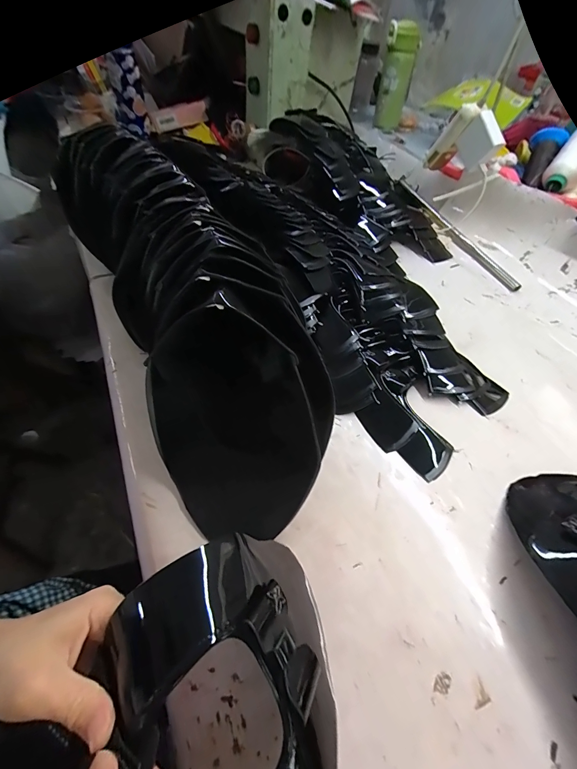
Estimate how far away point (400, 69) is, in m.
0.83
